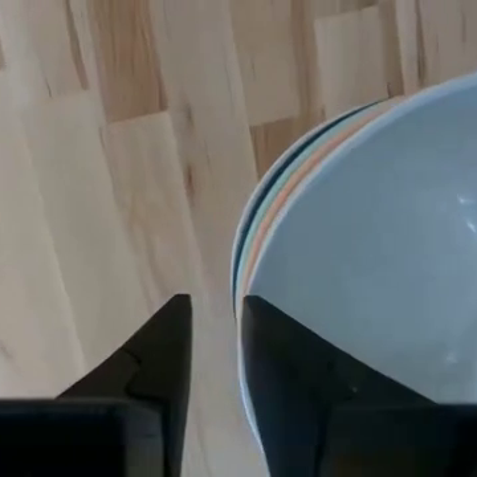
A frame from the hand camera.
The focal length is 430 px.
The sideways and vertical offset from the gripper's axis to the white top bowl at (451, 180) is 8.1 centimeters right and 2.5 centimeters up.
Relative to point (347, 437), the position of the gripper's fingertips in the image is higher.
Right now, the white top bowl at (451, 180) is 9.7 centimeters from the gripper tips.
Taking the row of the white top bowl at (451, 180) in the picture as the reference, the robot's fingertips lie below it.
